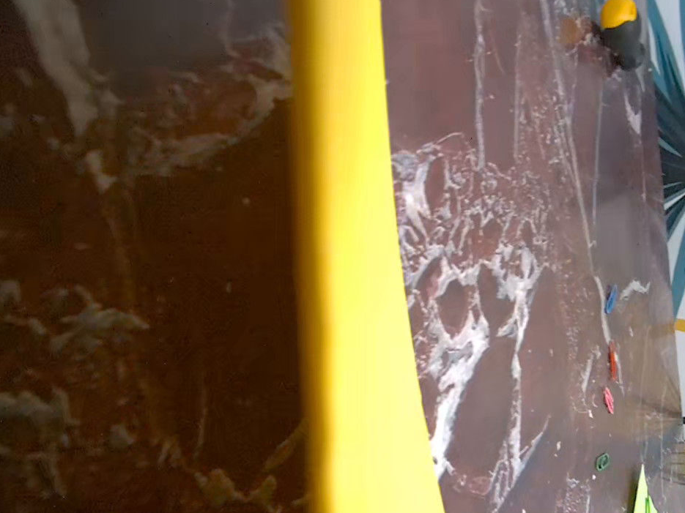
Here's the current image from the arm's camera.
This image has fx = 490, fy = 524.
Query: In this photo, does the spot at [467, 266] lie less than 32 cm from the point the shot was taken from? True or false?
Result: True.
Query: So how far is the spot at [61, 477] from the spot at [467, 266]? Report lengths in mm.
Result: 165 mm.
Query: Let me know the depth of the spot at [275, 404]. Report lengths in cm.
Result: 12.3 cm.
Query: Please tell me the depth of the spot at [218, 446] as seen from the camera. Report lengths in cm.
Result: 11.0 cm.
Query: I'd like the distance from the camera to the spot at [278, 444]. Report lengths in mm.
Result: 123 mm.
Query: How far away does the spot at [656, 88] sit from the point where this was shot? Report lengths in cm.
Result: 61.4 cm.
